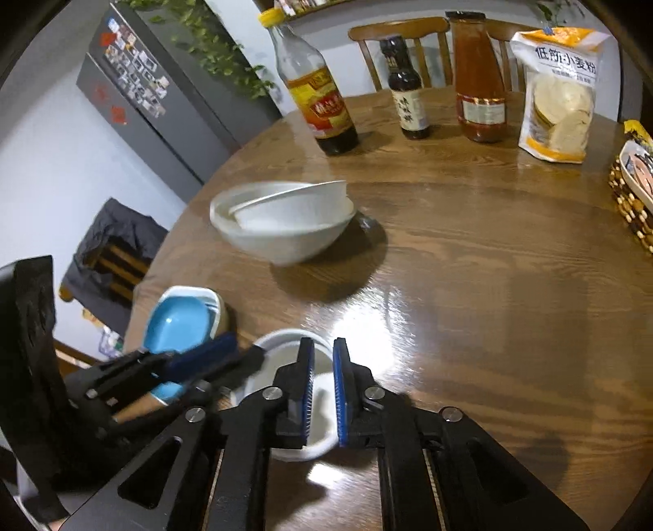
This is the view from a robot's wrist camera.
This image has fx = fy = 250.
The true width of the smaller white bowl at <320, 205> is 0.030 metres.
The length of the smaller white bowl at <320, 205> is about 0.096 metres.
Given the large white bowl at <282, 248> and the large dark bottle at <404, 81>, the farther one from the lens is the large dark bottle.
